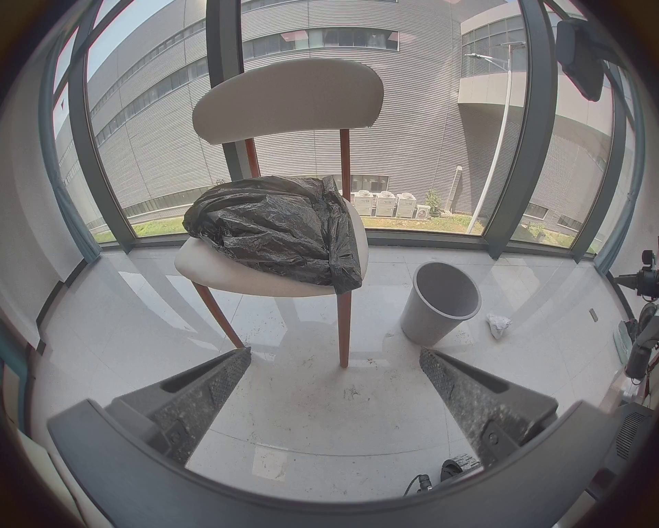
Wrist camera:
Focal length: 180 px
What's the z-distance of the spot at (241, 257) from the camera? (in centimetres) No need to be exact. Number only. -> 24
Seen from the camera, which is farther off, the spot at (483, 241) or the spot at (197, 276)? -> spot at (483, 241)
distance camera the spot at (360, 403)
(in centimetres) No need to be exact. Number only. -> 46
How far is it from the spot at (360, 403) over to the spot at (430, 328)? (in centimetres) No need to be exact. Number only. -> 32
Which is nearer to the camera, would you say: the spot at (483, 167) or the spot at (430, 328)? -> spot at (430, 328)
I want to know how far the spot at (358, 239) is from the camera. (in centimetres) No need to be exact. Number only. -> 33
